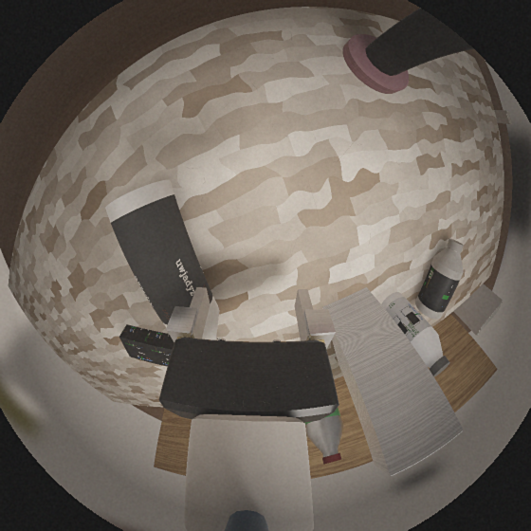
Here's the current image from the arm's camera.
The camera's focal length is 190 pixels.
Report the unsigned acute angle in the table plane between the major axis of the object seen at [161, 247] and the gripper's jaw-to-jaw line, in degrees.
Approx. 75 deg
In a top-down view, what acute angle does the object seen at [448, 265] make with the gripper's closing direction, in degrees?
Approx. 90 deg
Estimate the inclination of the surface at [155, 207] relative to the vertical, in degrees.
Approx. 39 deg
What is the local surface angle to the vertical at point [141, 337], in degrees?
Approx. 1 deg
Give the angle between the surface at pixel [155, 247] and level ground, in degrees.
Approx. 30 deg
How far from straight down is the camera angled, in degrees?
Approx. 27 deg
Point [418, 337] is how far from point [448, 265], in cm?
Approx. 12.5 cm
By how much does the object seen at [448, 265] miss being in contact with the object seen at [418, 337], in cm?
Approx. 2.3 cm
